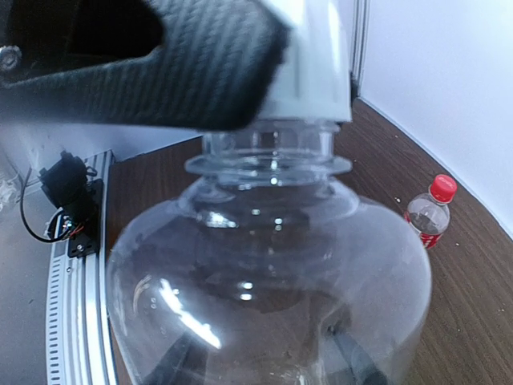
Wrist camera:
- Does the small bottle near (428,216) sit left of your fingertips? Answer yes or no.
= no
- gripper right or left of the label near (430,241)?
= left
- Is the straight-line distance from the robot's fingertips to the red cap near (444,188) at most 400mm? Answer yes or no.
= yes
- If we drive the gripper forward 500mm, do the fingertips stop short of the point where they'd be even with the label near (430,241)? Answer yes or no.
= no
